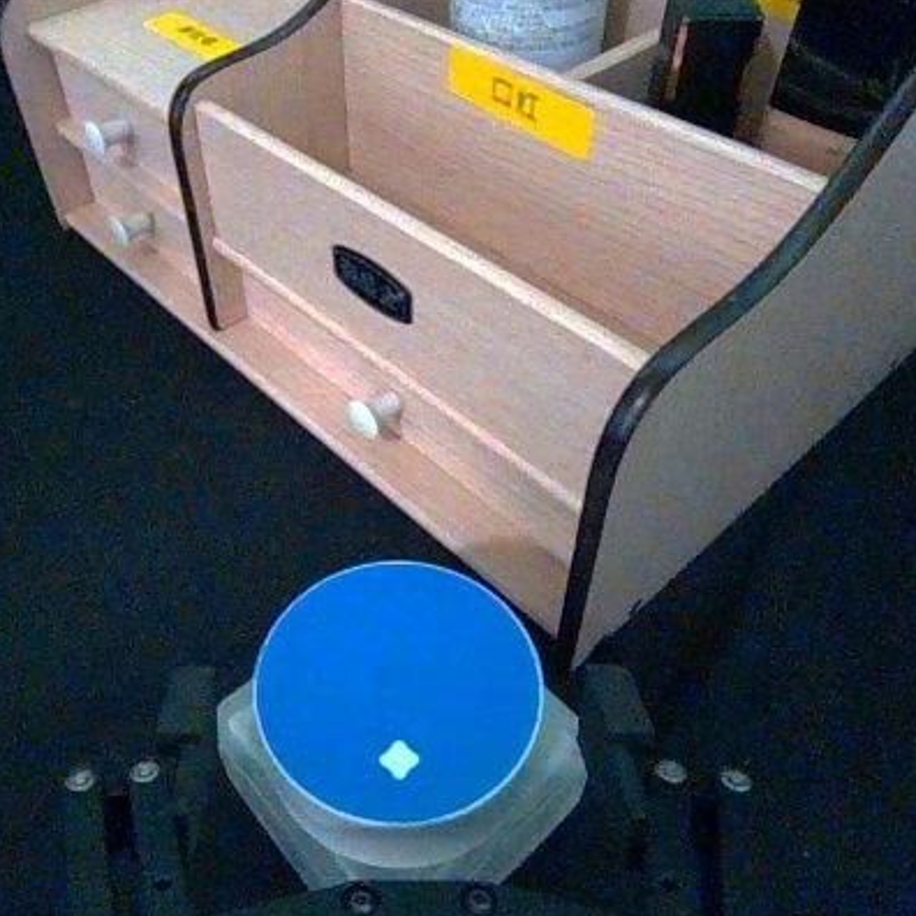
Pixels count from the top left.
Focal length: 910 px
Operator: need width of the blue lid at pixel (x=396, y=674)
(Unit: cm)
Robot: 5.2 centimeters
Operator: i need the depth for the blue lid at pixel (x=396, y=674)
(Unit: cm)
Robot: 16.7 centimeters
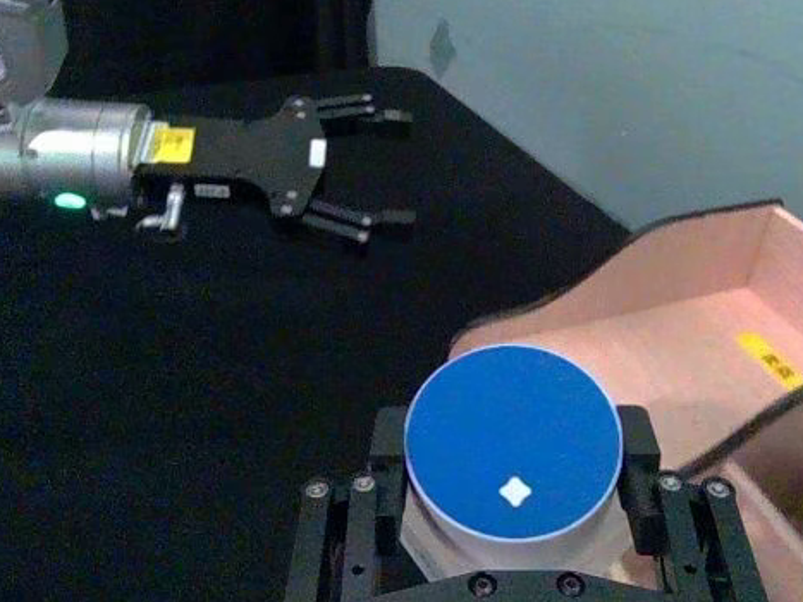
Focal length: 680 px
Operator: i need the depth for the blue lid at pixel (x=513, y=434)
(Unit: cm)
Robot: 14.4 centimeters
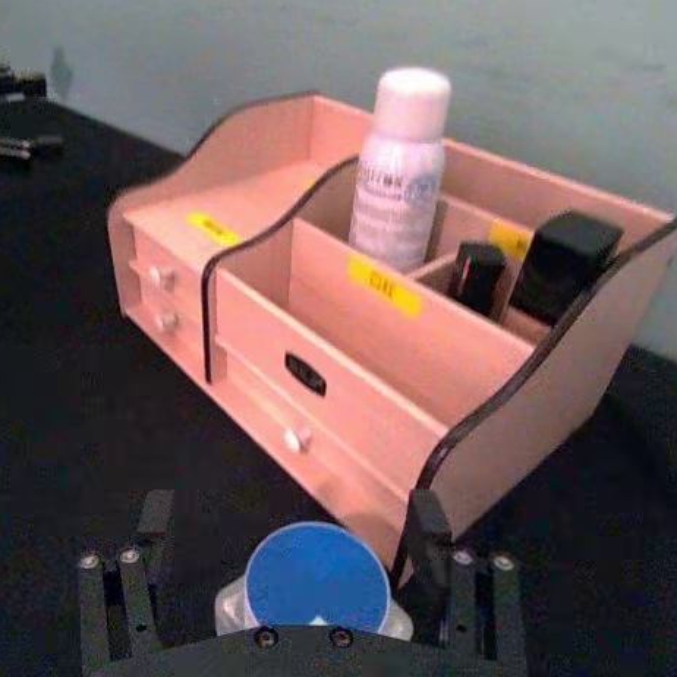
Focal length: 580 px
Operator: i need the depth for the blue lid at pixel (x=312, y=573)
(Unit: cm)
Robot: 22.4 centimeters
